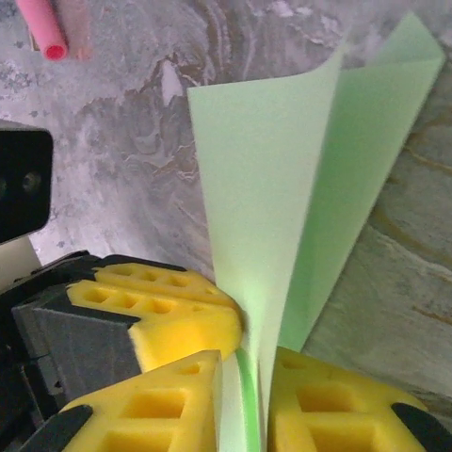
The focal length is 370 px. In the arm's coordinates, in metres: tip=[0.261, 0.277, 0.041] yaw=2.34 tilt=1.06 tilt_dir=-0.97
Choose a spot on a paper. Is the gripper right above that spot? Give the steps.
Paper: pixel (298, 151)
Going straight down, the gripper lands at: (317, 335)
Offset right in the image ≈ -0.007 m
Offset up in the image ≈ 0.052 m
Image right, in the arm's axes = (cos(yaw), sin(yaw)) = (cos(2.34), sin(2.34)) = (-0.696, 0.718)
Image up, in the arm's axes = (-sin(yaw), cos(yaw)) = (-0.718, -0.696)
Move = offset right · image right + offset up · image up = -0.007 · (-0.696, 0.718) + 0.052 · (-0.718, -0.696) = (-0.032, -0.041) m
New position = tip + move = (0.261, 0.277) + (-0.032, -0.041) = (0.229, 0.236) m
Distance to move = √((-0.032)² + (-0.041)²) = 0.052 m
Lined up (within 0.02 m)? 0.052 ≥ 0.02, so no
